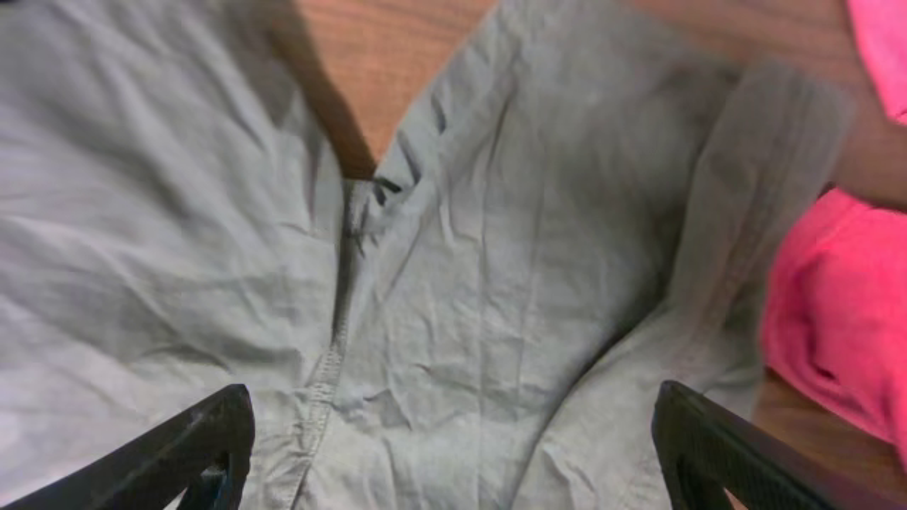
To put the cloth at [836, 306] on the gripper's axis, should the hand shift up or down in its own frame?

down

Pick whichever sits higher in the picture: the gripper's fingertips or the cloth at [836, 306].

the cloth at [836, 306]

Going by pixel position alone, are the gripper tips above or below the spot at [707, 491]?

above

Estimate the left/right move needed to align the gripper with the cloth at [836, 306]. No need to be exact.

right 20 centimeters

